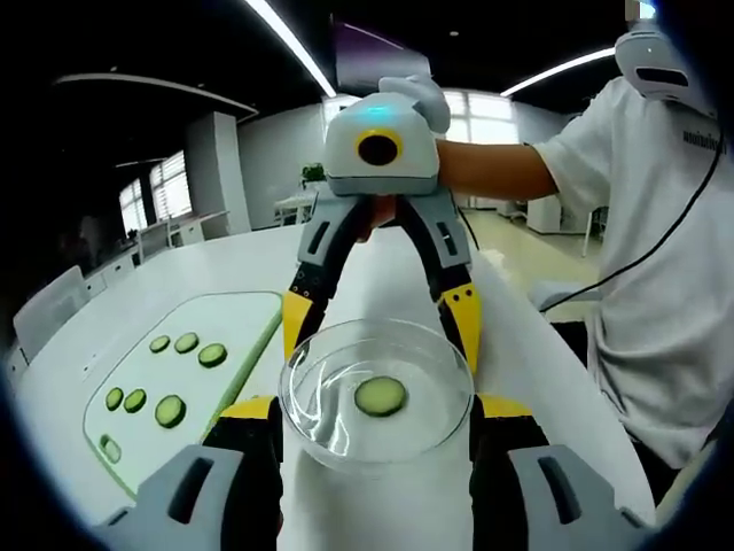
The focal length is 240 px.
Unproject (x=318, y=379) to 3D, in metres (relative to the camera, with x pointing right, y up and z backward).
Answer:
(-0.034, -0.060, -0.136)

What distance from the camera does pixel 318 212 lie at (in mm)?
169

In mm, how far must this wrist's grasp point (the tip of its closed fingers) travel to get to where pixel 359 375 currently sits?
26

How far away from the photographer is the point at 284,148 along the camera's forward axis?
4043 millimetres

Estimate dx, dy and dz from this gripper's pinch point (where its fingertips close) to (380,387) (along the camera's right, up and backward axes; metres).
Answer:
(0.006, -0.017, -0.018)

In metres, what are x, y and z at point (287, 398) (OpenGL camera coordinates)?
(-0.046, -0.063, -0.111)

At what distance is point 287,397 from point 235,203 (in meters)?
4.496

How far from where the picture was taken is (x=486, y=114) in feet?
11.972

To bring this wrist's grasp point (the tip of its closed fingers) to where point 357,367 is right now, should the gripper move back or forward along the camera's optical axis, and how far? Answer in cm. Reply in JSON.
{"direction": "forward", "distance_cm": 2.5}

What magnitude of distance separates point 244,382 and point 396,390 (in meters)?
0.121

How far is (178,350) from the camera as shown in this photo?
0.183 meters

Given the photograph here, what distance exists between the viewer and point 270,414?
3.32 inches

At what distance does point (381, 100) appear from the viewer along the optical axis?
12.0cm

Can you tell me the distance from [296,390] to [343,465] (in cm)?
5.0

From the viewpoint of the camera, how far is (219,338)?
20.8 cm

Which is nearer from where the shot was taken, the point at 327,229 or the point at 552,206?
the point at 327,229

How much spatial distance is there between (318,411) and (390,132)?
0.162 m

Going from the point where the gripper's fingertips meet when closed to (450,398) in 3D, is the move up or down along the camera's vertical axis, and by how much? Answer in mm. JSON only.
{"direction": "down", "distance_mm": 18}

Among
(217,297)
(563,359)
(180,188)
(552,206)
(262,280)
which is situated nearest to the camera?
(563,359)

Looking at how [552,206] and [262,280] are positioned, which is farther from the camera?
[552,206]

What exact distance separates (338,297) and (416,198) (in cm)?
15.7

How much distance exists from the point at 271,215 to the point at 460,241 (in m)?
5.113

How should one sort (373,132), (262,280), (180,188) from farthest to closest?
(180,188), (262,280), (373,132)

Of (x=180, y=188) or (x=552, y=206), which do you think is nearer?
(x=552, y=206)

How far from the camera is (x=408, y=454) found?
97mm

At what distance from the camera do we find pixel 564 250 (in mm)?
2283

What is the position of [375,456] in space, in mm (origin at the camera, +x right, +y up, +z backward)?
(1, -88, -98)
